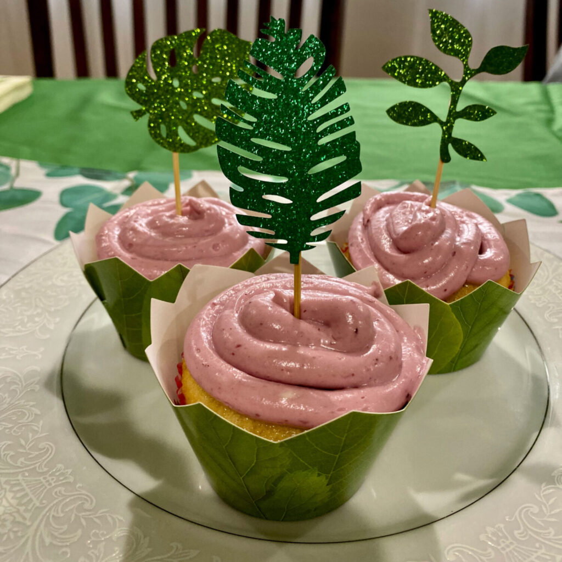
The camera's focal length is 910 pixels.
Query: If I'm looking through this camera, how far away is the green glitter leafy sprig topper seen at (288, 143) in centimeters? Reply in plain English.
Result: Somewhere near 24.1 cm.
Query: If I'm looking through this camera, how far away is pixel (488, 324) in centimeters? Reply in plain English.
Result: Somewhere near 31.8 cm.
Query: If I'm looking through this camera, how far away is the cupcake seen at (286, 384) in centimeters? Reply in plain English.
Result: Somewhere near 25.0 cm.
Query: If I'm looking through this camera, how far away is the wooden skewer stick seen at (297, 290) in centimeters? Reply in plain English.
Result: Somewhere near 26.0 cm.
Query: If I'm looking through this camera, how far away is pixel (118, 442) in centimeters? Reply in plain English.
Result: Somewhere near 29.0 cm.
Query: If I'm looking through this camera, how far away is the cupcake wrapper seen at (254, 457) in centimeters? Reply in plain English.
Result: Somewhere near 24.2 cm.
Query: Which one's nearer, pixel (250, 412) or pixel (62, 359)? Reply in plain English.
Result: Pixel (250, 412) is nearer.
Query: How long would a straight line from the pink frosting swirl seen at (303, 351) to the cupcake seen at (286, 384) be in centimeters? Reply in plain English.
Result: Looks like 1.1 cm.
